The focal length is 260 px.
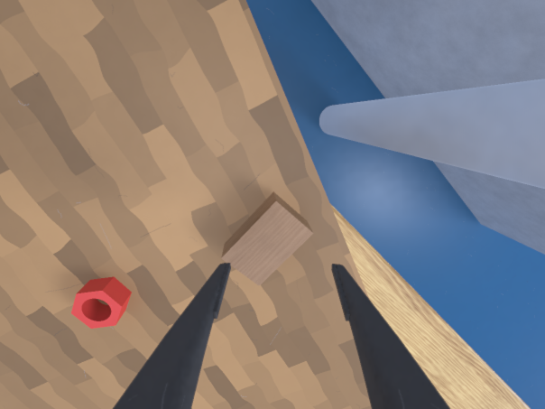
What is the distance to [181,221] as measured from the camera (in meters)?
0.189

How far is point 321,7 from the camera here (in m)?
0.693

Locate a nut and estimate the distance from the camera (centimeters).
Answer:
(96, 309), 20.0 centimeters

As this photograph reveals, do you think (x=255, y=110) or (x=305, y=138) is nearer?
(x=255, y=110)

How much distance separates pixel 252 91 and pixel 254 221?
0.084 m

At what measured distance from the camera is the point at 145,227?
18.8 cm

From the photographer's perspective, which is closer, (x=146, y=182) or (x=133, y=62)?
(x=133, y=62)

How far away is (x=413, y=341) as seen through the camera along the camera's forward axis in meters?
0.246

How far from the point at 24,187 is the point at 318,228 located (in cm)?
20.8

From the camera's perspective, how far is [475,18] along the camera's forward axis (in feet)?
1.250

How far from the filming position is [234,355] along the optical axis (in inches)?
9.23

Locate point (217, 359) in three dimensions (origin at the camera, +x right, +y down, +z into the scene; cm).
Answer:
(-5.1, 14.2, 23.5)

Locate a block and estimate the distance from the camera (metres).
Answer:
(266,239), 0.174 metres

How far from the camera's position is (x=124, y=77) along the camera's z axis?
15.5cm

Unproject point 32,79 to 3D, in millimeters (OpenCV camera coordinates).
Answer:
(-144, -75, 152)

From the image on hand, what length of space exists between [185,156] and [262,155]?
5.2 centimetres

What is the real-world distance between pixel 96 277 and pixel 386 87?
822mm

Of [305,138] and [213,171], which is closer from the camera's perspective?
[213,171]

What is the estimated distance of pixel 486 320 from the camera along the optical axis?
1.146 metres
